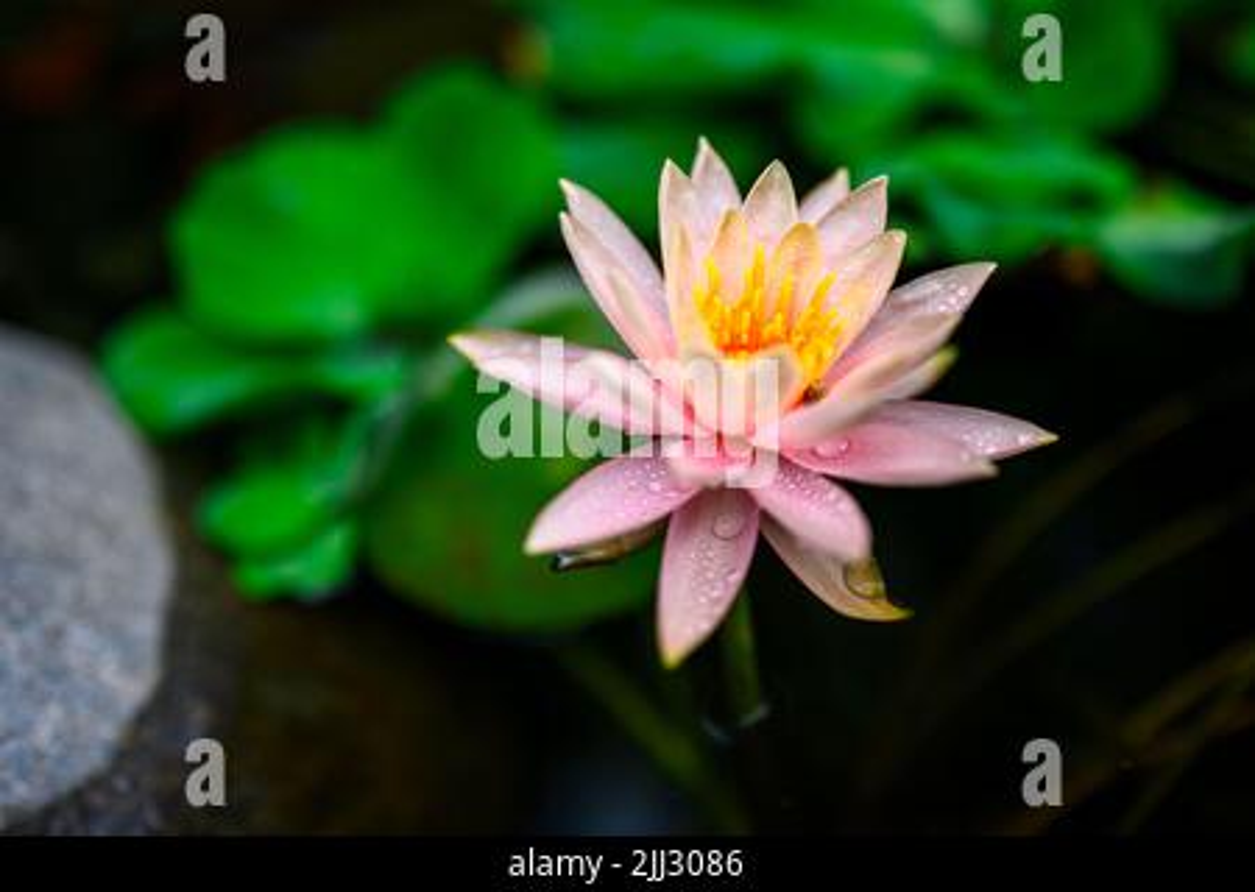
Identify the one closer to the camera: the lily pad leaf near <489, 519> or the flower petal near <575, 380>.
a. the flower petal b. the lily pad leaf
a
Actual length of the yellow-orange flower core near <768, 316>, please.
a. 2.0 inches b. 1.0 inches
b
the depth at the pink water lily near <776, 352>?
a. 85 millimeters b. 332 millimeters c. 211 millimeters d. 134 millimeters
b
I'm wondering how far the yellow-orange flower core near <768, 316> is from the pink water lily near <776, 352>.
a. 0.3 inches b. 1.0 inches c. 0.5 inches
b
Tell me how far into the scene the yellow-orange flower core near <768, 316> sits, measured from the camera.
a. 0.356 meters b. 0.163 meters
a
